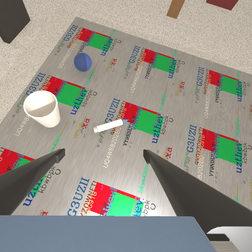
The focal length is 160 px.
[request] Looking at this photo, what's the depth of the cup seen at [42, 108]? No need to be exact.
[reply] 41 cm.
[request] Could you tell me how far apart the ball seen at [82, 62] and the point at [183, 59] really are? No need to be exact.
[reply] 37 cm.
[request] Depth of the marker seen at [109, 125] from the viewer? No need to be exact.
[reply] 43 cm.
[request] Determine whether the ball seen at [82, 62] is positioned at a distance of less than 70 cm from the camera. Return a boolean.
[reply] True
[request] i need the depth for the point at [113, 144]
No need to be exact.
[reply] 43 cm.
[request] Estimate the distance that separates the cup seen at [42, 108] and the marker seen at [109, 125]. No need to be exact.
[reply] 19 cm.
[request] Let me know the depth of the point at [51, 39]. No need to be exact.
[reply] 165 cm.
